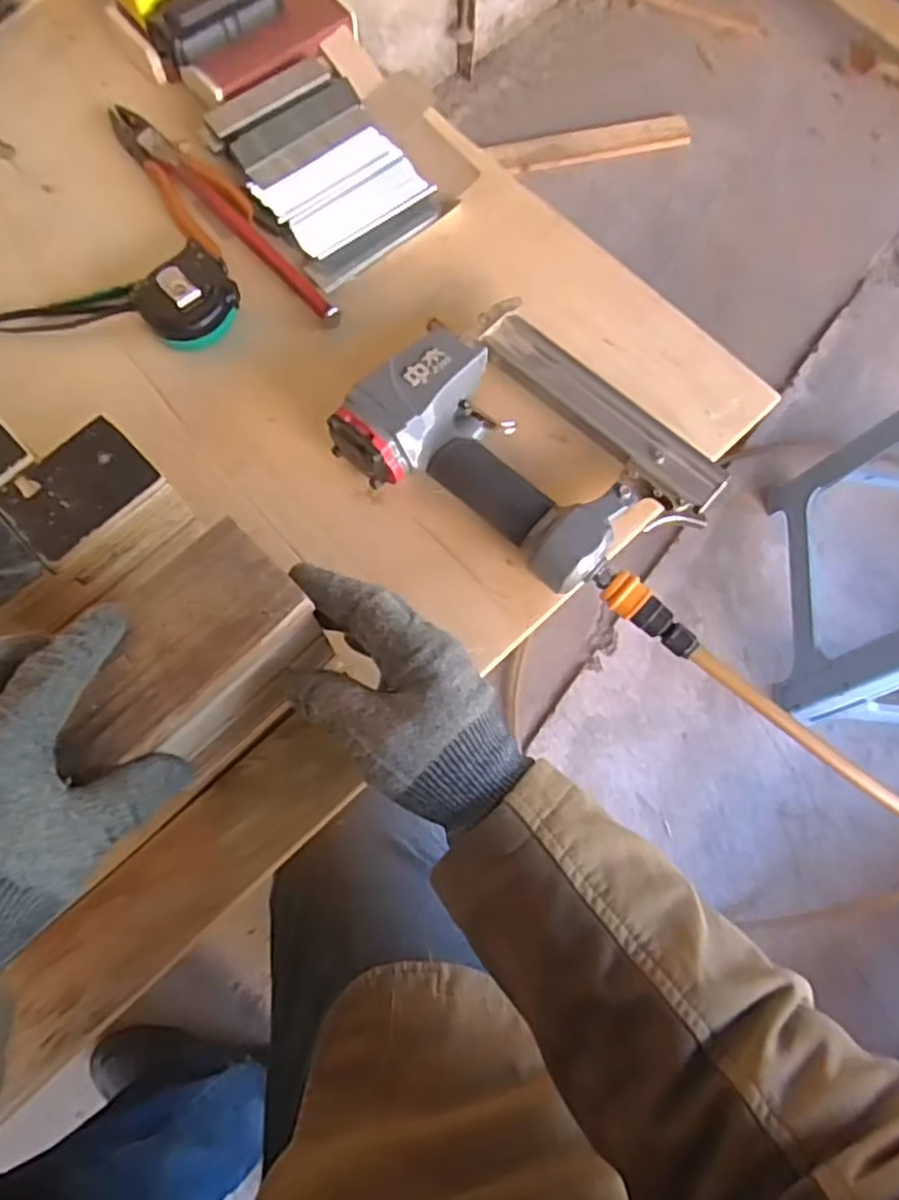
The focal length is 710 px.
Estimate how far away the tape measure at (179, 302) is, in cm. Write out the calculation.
Endpoints: (150, 329), (227, 269)
True size ~ 7.2 cm
Size in pixels = sqrt((227 - 150)**2 + (329 - 269)**2) = 98 px
Depth = focal length * true size / size in pixels = 710 * 7.2 / 98 = 52.2 cm
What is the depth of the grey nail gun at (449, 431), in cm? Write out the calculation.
Endpoints: (438, 325), (692, 524)
True size ~ 21.8 cm
Size in pixels = sqrt((692 - 438)**2 + (524 - 325)**2) = 323 px
Depth = focal length * true size / size in pixels = 710 * 21.8 / 323 = 47.9 cm
